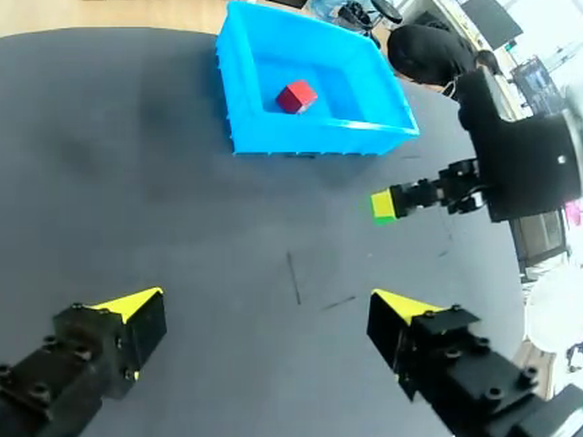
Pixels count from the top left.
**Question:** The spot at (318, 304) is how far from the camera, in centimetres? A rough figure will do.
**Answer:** 27cm

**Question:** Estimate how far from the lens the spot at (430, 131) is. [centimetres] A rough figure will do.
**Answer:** 48cm

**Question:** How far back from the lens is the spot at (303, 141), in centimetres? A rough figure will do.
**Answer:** 28cm

